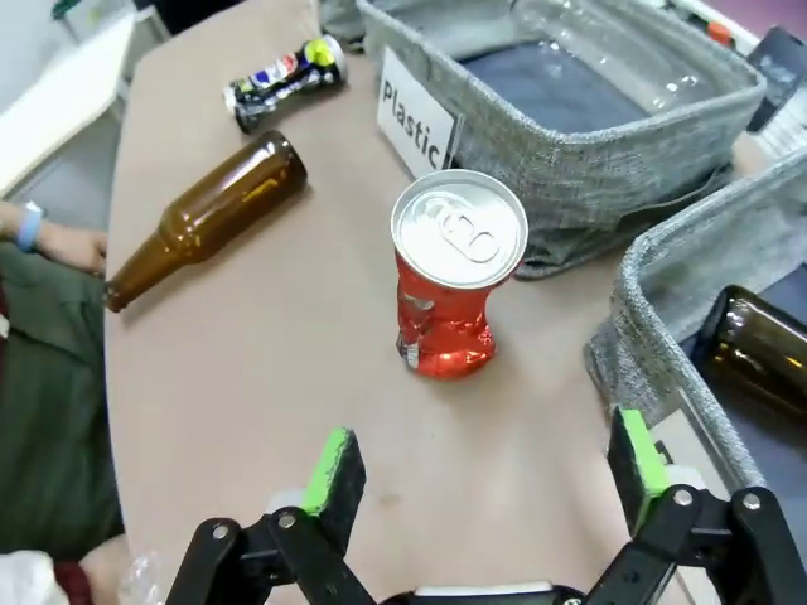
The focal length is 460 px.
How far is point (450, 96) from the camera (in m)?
0.26
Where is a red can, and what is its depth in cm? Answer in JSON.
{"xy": [454, 284], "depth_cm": 16.0}
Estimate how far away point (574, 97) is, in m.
0.35
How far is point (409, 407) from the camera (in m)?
0.26
